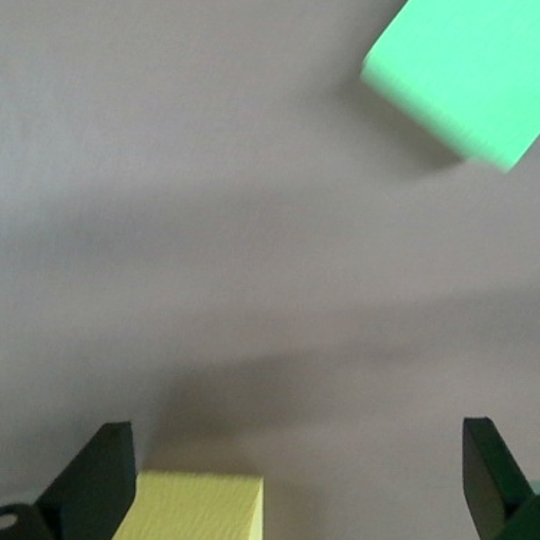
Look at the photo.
[request] In this photo, which edge of the yellow block at [186, 520] faces toward the green block at [510, 19]: right or left?
[reply] right
[request] Placing a thin print of this photo face down on a lightbox and looking down through the paper, which side would the yellow block at [186, 520] appear on: right or left?
[reply] right
[request] If a printer prints this photo starting from its top edge, which of the green block at [510, 19] or the yellow block at [186, 520] gets printed first?
[reply] the green block
[request] Going by the picture, should the green block at [510, 19] be shifted right or left to make it less off-centre?
[reply] left
